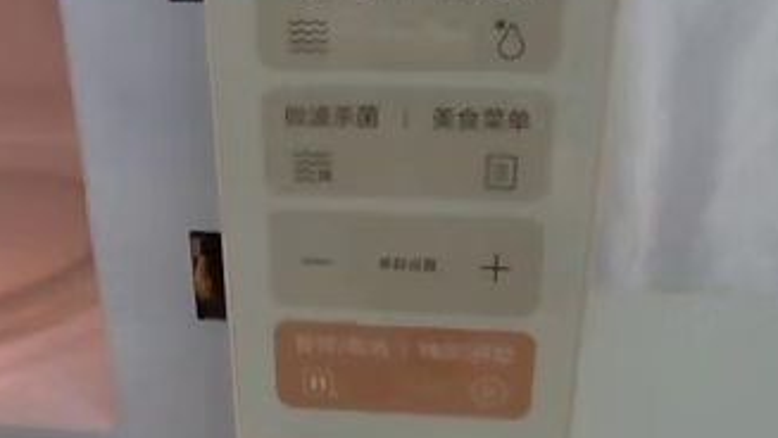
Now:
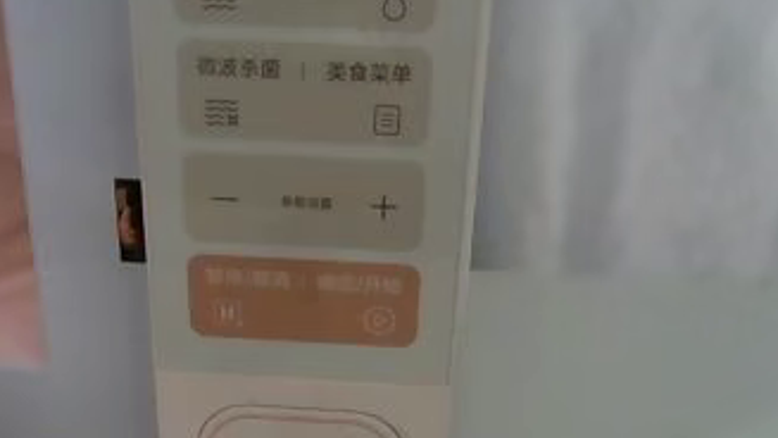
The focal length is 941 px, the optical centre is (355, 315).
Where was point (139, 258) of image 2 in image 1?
[218, 315]
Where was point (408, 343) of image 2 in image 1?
[520, 415]
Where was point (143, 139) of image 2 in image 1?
[224, 193]
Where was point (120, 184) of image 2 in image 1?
[195, 236]
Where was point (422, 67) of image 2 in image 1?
[542, 112]
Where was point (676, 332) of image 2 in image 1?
out of view
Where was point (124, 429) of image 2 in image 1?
out of view
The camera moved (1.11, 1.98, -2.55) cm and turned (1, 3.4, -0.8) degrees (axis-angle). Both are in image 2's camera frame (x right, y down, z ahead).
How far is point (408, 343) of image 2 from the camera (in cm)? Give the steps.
Match in image 1: (520, 415)
Lens distortion: small
Corrected for the turn = (520, 415) rotated by (-1, -3.4, 0.8) degrees = (462, 433)
Parallax in y = 433 - 343 = 90 px
Pixels from centre = 433 - 315 = 118 px
Depth = (focal length · move down - pixels from centre · move ahead) / parallax = (941 · 1.98 - 118 · (-2.55)) / 90 = (1863.18 - (-300.9)) / 90 = 2164.08 / 90 = 24.0 cm
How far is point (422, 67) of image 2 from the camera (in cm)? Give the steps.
Match in image 1: (542, 112)
Lens distortion: small
Corrected for the turn = (542, 112) rotated by (-1, -3.4, 0.8) degrees = (487, 133)
Parallax in y = 133 - 67 = 66 px
Pixels from centre = 133 - 315 = -182 px
Depth = (focal length · move down - pixels from centre · move ahead) / parallax = (941 · 1.98 - (-182) · (-2.55)) / 66 = (1863.18 - 464.1) / 66 = 1399.08 / 66 = 21.2 cm
